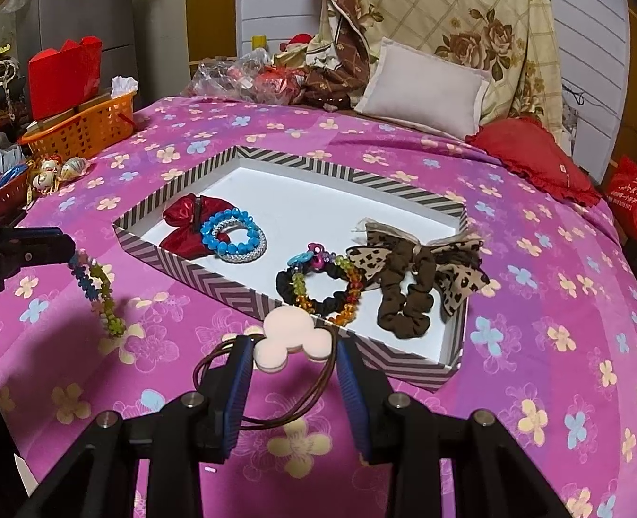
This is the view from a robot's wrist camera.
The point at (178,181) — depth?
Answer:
12.4in.
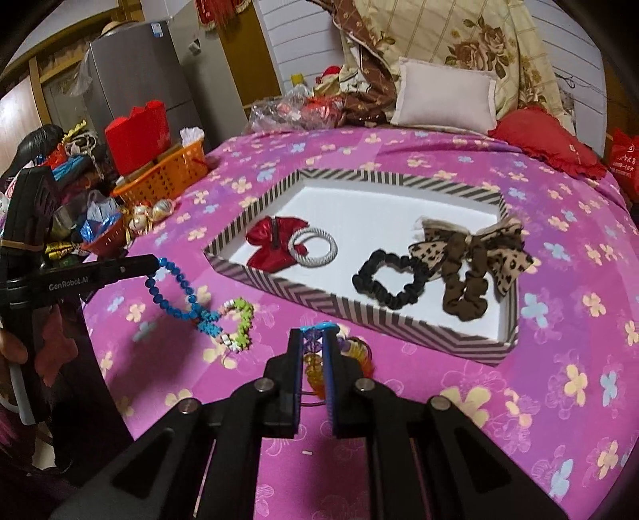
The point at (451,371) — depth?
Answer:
6.0in.
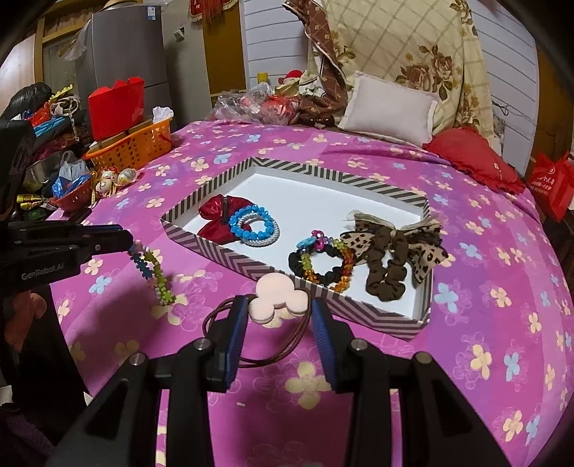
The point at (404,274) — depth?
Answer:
7.9in.
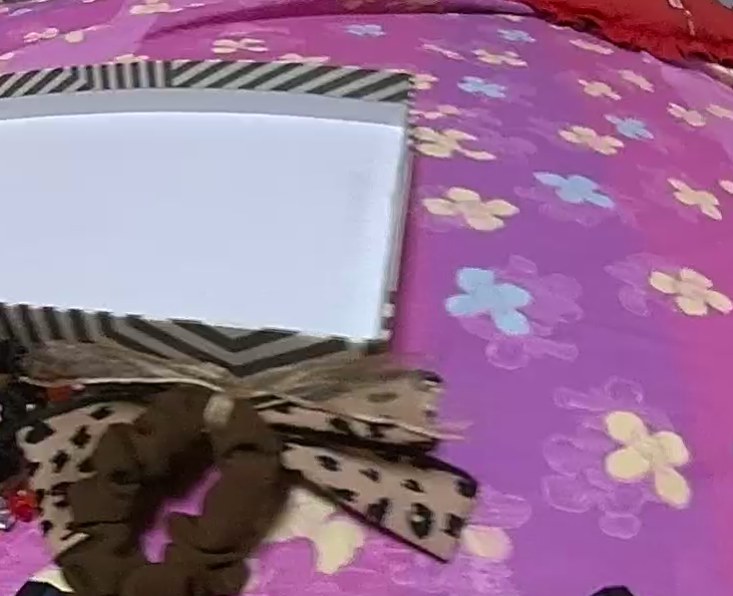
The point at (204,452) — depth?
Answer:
7.1in.
